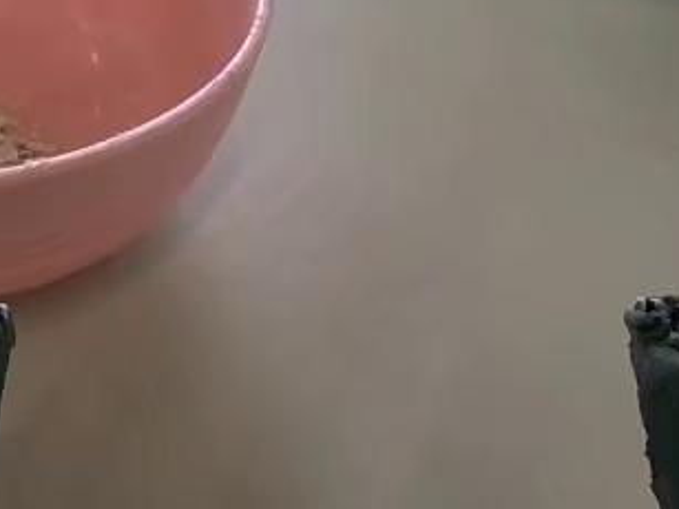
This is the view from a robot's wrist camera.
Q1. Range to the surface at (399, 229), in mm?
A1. ~218 millimeters

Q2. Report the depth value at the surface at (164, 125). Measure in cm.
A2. ~13.7 centimeters

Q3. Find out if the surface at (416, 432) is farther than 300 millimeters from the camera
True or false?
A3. false

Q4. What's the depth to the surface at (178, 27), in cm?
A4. ~20.2 centimeters

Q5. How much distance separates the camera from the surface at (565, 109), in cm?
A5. ~27.5 centimeters

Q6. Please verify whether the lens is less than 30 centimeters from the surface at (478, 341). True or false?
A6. true

